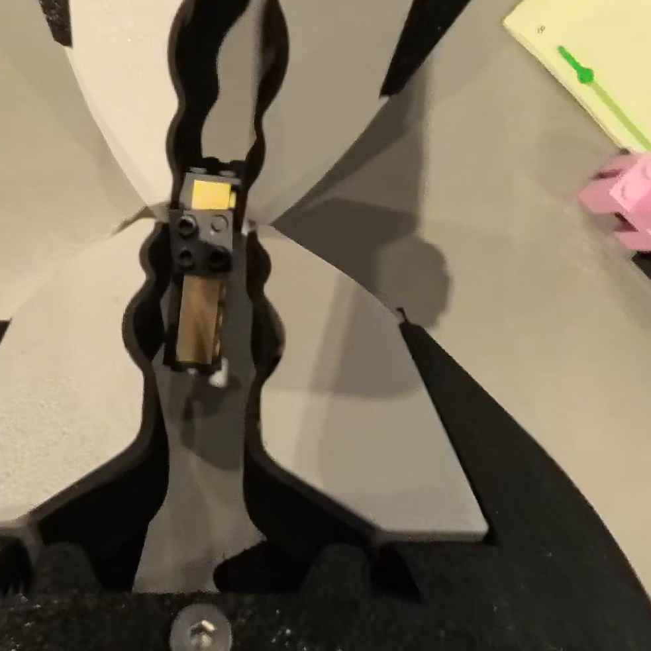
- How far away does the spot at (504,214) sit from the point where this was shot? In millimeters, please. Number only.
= 175
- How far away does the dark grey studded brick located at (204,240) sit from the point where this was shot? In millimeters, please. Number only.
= 133
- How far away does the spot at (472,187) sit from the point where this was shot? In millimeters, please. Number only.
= 171
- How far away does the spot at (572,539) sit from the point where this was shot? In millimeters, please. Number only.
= 73
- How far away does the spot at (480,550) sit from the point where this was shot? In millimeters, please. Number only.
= 70
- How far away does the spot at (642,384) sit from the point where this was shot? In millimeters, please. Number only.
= 194
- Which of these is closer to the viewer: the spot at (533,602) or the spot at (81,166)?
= spot at (533,602)
